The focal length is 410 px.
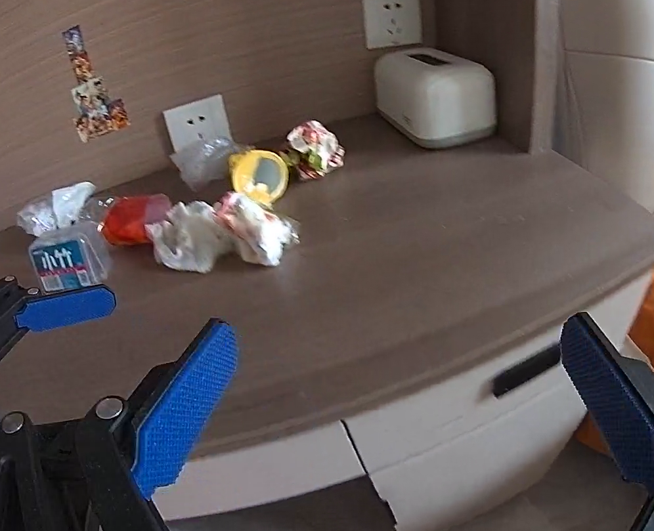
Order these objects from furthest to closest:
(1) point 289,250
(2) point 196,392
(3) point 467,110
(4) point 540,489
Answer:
(4) point 540,489, (3) point 467,110, (1) point 289,250, (2) point 196,392

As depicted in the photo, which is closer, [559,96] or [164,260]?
[164,260]

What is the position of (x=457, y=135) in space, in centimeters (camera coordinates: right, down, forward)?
(15.0, -15.0, 43.3)

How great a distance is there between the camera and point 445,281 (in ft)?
0.941

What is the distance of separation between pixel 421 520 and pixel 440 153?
0.559 meters

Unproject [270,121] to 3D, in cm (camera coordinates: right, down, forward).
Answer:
(-8.5, -20.2, 54.6)

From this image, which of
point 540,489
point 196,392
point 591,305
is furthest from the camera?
point 540,489

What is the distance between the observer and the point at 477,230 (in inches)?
12.73

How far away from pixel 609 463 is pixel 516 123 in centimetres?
89.2

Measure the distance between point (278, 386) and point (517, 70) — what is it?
1.305 ft

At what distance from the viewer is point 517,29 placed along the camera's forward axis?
34.2 cm

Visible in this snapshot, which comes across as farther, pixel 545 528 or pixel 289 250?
pixel 545 528

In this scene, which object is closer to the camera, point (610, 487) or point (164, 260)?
point (164, 260)

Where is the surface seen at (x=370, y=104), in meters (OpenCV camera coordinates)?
(0.060, -0.239, 0.564)

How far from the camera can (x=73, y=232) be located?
329 mm

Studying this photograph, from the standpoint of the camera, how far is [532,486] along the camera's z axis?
77.5 cm

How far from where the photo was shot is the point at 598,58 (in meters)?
0.443

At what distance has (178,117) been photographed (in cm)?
50.0

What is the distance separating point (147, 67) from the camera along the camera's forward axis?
0.456 metres

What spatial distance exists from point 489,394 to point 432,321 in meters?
0.116

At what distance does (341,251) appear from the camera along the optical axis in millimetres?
336

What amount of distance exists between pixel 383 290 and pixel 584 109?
482 millimetres

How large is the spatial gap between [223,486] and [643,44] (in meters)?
0.774
